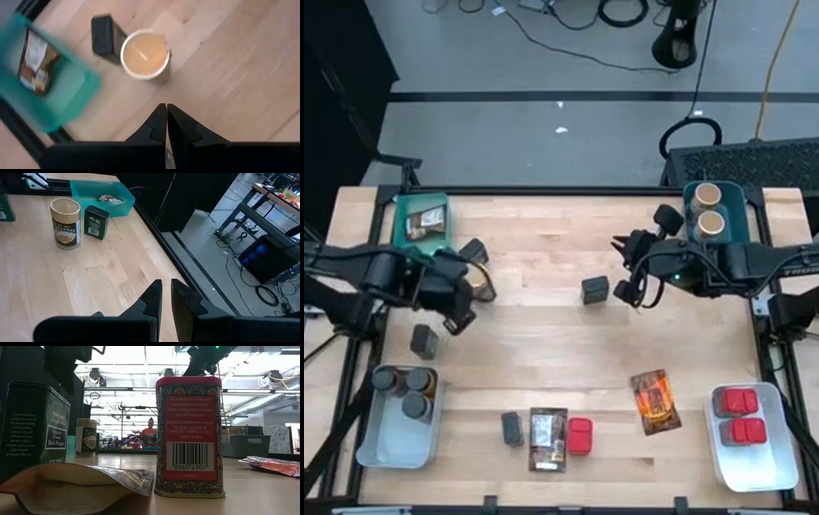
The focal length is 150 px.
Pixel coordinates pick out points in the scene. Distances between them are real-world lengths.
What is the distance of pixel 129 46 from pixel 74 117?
0.654ft

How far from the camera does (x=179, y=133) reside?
0.07 m

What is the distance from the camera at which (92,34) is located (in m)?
0.21

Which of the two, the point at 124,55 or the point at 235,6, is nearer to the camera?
the point at 124,55

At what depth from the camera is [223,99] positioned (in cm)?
26.0

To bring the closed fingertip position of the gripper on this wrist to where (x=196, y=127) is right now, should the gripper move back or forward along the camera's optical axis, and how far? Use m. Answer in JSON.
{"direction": "back", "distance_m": 0.041}

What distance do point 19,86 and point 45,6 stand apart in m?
0.17

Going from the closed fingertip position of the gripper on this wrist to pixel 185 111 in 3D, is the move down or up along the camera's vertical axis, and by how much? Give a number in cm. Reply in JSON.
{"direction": "down", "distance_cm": 2.6}

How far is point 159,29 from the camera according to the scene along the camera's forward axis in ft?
0.92

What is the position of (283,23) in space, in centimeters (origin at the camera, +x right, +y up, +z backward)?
(22.0, 10.3, -25.0)

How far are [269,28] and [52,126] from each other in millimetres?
393

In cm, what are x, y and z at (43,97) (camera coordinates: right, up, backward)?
(-22.0, -2.4, -30.7)

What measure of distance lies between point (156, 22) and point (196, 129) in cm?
25.5

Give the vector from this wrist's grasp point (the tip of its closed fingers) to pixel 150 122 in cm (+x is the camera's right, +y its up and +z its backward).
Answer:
(-1.1, 0.1, 3.4)

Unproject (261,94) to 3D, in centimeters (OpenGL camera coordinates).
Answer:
(18.4, -1.4, -25.1)

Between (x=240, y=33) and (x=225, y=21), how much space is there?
0.03 metres

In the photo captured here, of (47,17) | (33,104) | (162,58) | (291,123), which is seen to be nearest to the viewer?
(162,58)

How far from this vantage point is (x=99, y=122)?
0.960 feet

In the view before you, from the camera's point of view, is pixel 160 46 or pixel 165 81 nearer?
pixel 160 46

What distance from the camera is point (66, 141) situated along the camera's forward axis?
0.944 feet

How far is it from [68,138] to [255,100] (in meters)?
0.35

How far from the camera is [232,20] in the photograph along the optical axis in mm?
262

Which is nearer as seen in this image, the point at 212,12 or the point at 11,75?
the point at 212,12

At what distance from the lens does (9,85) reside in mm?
279

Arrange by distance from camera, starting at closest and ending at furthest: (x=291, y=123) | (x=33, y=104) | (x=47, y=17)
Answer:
(x=291, y=123) → (x=33, y=104) → (x=47, y=17)

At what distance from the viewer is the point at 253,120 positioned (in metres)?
0.25

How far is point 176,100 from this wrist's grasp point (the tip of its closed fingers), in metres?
0.17
